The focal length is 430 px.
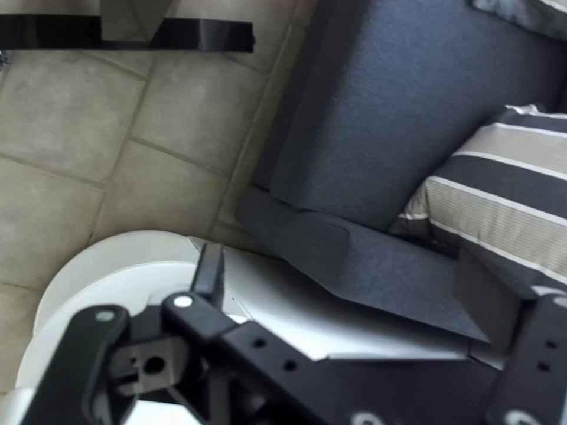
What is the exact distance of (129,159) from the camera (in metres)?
1.038

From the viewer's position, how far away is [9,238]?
0.970 m

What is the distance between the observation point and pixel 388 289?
0.754 m

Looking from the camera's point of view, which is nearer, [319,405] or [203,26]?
[319,405]

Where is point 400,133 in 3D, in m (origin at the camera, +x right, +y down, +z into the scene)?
(0.227, -0.155, 0.859)

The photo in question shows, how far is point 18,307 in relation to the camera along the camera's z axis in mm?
1014

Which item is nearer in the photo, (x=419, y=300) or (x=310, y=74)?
(x=419, y=300)

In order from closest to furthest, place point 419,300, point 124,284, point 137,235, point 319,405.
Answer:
1. point 319,405
2. point 419,300
3. point 124,284
4. point 137,235

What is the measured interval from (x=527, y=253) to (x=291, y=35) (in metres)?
0.774

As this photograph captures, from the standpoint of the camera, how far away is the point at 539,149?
763 millimetres

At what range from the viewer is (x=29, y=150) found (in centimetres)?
94.9

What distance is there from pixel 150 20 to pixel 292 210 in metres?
0.434

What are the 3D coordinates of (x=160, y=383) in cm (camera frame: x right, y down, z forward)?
(-3.3, 4.6, 11.4)

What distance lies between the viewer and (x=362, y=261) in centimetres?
74.2

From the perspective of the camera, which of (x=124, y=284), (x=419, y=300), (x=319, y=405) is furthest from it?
(x=124, y=284)

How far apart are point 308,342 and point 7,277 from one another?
73.6cm

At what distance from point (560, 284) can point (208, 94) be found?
2.723 ft

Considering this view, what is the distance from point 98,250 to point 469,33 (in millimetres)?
915

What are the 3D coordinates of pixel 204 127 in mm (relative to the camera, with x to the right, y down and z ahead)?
(-202, -218, 1095)

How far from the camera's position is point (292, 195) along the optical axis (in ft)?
2.779

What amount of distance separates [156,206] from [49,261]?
0.285 meters

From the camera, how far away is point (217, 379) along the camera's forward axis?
0.094 m

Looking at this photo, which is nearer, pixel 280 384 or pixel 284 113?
pixel 280 384
